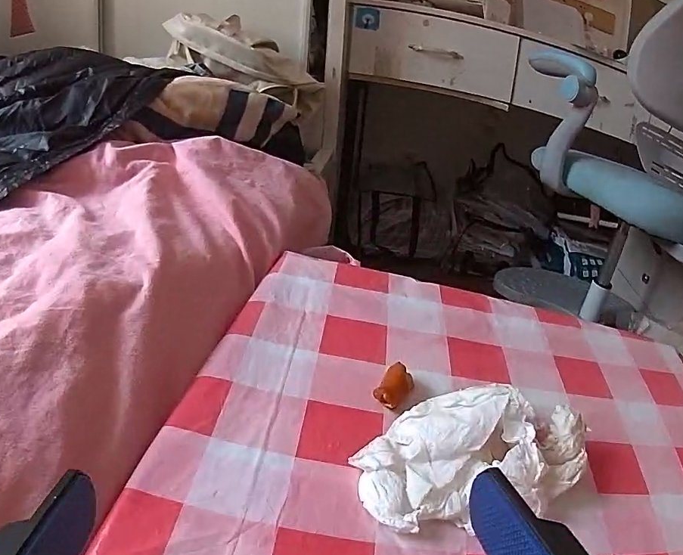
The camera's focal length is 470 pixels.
**Relative to the camera, is the spot at (281, 410) farther off than the crumpled white tissue at pixel (464, 457)? Answer yes or no.**
Yes

**What's the distance from my viewpoint to the orange scrap at pixel (394, 382)?**
About 13.3 inches

**i need the depth for the spot at (269, 60)**
About 35.2 inches

**how far the spot at (435, 510) from the orange scrap at pixel (394, 382)**
About 4.2 inches

